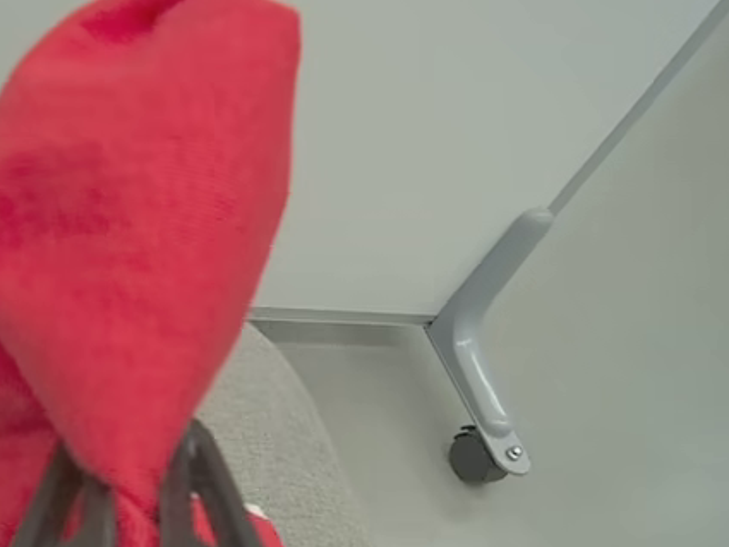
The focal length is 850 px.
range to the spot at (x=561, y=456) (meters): 1.189
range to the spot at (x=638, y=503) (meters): 1.191
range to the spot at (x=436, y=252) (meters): 0.917
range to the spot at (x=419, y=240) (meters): 0.889
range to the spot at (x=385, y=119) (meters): 0.755
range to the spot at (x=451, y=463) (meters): 1.052
